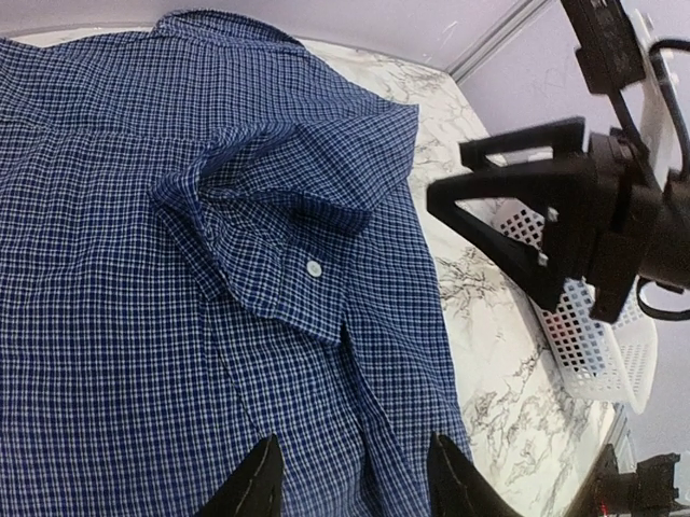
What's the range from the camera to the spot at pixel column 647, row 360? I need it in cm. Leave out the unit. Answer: 41.0
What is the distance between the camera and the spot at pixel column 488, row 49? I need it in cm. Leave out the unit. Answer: 58.7
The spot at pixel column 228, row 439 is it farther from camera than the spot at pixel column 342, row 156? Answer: no
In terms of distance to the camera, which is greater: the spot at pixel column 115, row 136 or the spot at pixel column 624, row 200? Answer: spot at pixel column 115, row 136
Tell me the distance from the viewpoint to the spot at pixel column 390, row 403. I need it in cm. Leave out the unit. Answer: 25.0
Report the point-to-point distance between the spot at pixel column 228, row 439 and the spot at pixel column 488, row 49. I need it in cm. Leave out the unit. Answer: 74.1
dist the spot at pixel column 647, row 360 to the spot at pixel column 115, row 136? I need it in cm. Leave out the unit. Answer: 69.7
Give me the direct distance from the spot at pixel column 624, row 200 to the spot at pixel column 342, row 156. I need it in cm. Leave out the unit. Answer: 24.7
